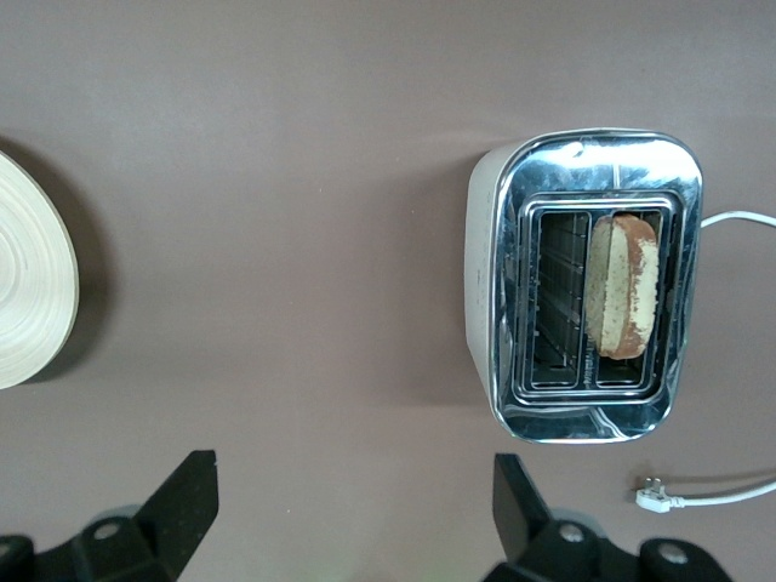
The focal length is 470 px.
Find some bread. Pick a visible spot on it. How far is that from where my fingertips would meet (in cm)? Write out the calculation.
Where the fingertips would meet: pixel (360, 463), depth ≈ 16.4 cm
Bread: pixel (623, 267), depth ≈ 31.7 cm
Forward = object depth − fingertip depth = 31.7 − 16.4 = 15.3 cm
Right of the fingertips ≈ 16.9 cm
Down from the fingertips ≈ -7.7 cm
Total distance = √(forward² + right² + down²) = √(15.3² + 16.9² + (-7.7)²) = 24.1 cm
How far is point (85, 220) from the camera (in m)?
0.53
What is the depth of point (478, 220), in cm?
42.2
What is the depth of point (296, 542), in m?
0.63
